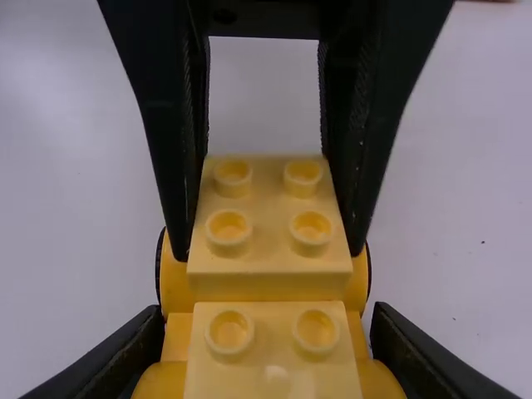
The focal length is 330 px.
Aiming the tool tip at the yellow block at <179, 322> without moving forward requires 24 mm to the left and 6 mm up.
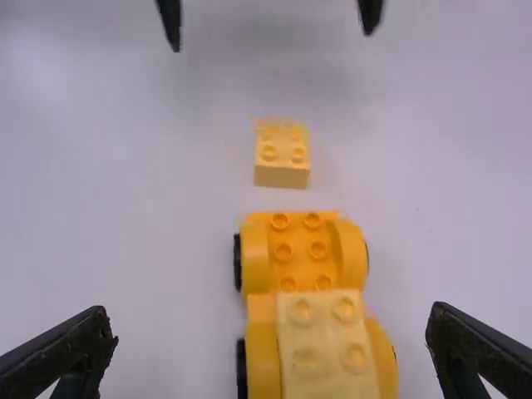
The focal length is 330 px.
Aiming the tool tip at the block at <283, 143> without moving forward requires 9 mm to the right and 21 mm up.
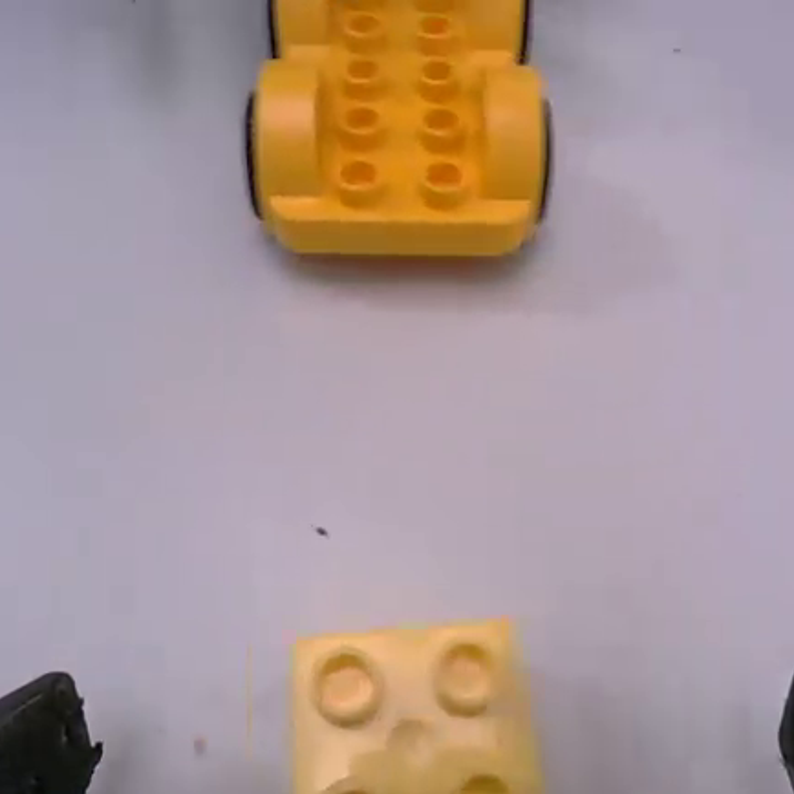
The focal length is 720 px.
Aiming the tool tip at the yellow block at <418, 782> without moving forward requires 2 mm to the left and 5 mm down.
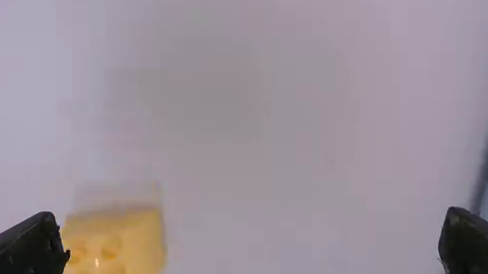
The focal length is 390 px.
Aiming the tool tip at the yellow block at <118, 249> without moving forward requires 63 mm to the left and 77 mm down.
